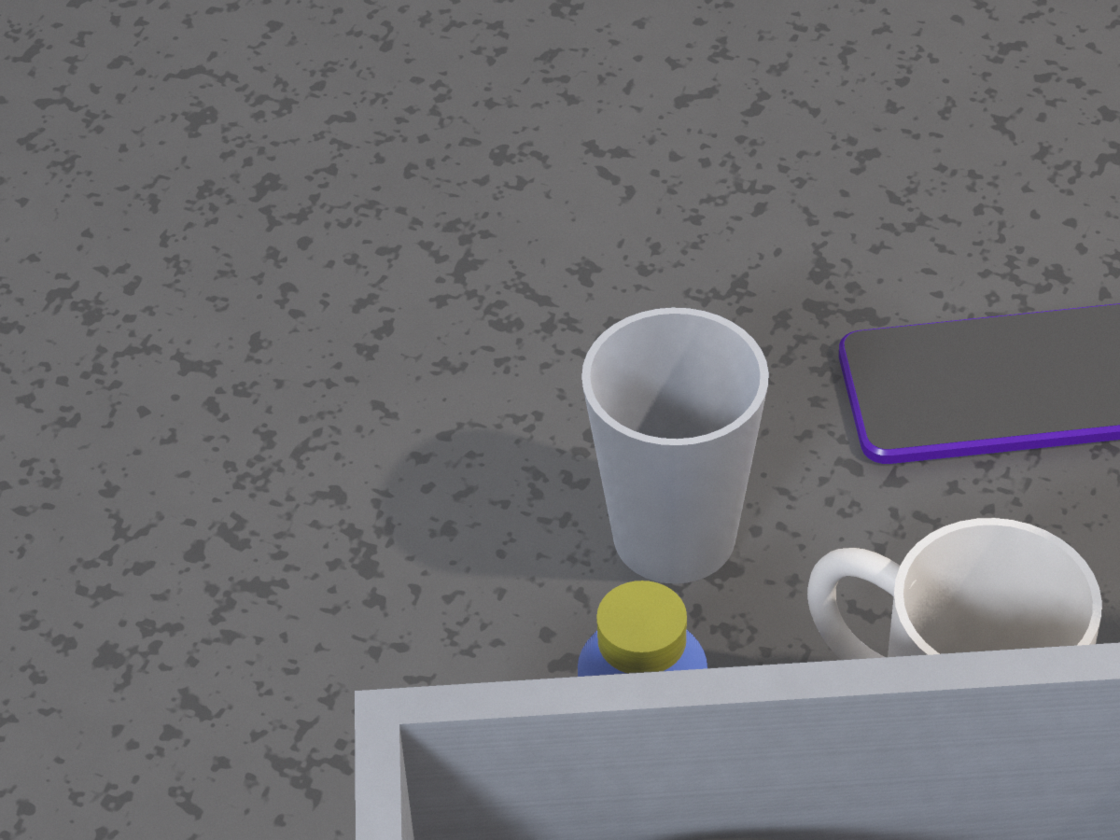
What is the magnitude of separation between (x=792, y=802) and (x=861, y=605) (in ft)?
0.483

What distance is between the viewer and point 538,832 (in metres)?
0.894

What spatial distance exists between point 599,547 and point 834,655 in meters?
0.102

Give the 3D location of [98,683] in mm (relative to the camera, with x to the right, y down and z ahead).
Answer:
(-172, 98, 1006)

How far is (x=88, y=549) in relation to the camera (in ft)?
3.443

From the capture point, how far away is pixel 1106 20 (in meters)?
1.240

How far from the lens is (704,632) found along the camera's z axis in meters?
1.014

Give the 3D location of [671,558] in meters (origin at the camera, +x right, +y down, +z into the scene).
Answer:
(0.042, 0.052, 1.015)

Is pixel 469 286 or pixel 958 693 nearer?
pixel 958 693

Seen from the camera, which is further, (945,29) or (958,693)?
(945,29)

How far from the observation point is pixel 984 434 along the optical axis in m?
1.064

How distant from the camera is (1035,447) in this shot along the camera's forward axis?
1.067 metres

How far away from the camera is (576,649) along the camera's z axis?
1.011 m

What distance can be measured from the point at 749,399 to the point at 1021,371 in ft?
0.482

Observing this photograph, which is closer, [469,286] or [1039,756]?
[1039,756]

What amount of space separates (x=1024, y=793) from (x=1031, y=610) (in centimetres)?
8.2

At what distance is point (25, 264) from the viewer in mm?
1155
